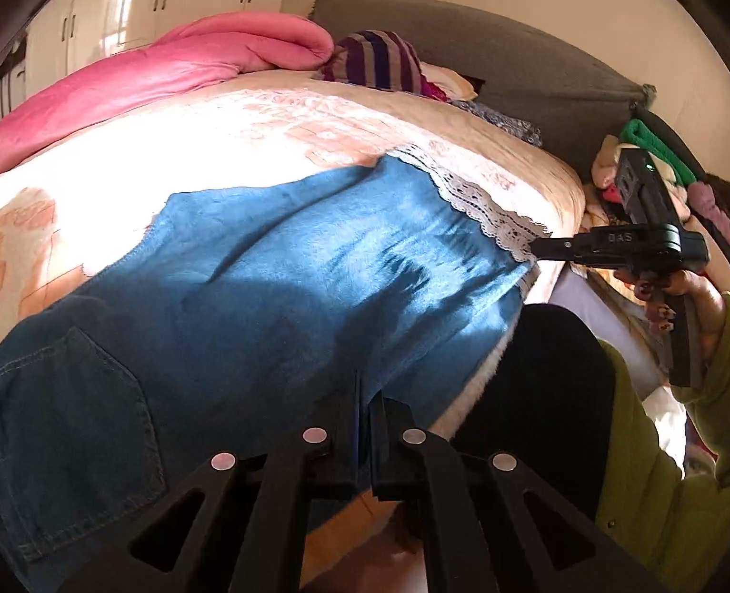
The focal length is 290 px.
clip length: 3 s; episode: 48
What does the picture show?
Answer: A blue denim garment with lace trim is spread on a bed, with one gripper in front and a person holding another at the right.
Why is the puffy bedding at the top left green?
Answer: It's pink, not green.
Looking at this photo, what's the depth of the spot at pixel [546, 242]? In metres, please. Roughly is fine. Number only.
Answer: 0.24
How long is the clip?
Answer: 3 s
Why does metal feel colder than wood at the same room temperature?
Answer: Metal conducts heat away from your skin faster than wood does.
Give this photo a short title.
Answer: Handling Denim on a Sunlit Bed
